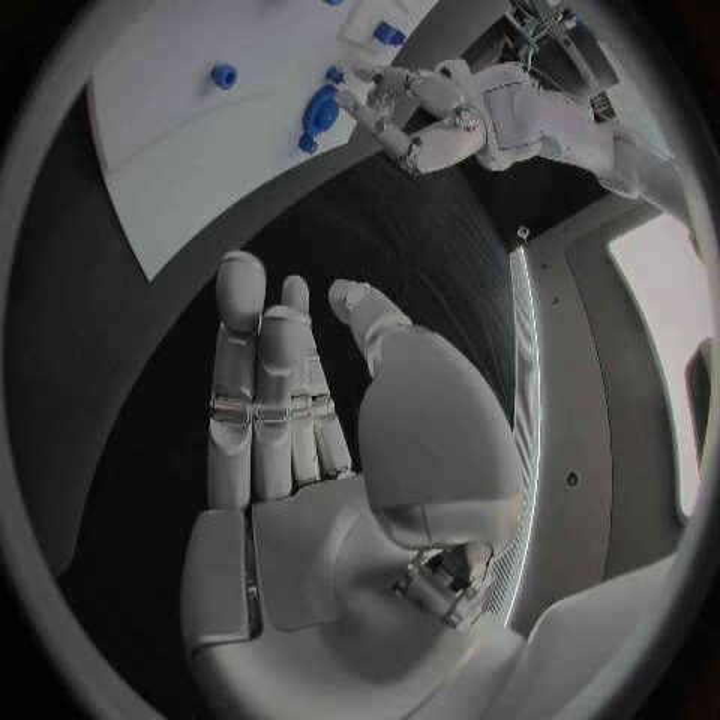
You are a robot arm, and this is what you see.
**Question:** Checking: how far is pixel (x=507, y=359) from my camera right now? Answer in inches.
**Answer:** Approximately 55.4 inches.

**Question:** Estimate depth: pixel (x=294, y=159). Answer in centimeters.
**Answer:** Approximately 22.8 centimeters.

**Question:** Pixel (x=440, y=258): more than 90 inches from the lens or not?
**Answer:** Nope.

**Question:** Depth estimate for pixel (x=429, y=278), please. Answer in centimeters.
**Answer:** Approximately 100.0 centimeters.

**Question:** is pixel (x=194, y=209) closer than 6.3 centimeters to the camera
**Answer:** Nope.

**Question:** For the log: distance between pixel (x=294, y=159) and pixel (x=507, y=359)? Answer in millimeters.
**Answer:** Approximately 1820 millimeters.

